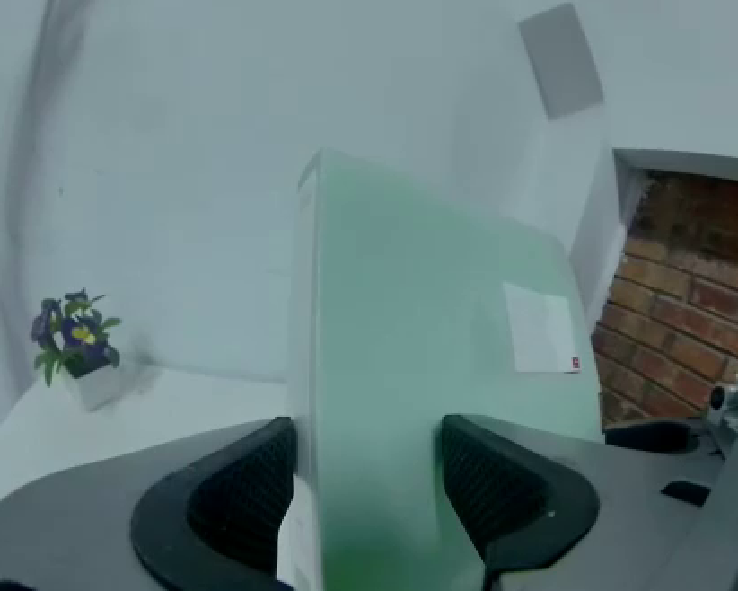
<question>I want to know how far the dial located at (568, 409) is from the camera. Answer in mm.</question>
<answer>I can't find the dial in this picture.</answer>
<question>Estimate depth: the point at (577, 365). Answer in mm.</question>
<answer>Around 141 mm.</answer>
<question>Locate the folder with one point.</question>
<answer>(410, 365)</answer>
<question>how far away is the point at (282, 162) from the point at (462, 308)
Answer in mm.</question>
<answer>Around 366 mm.</answer>
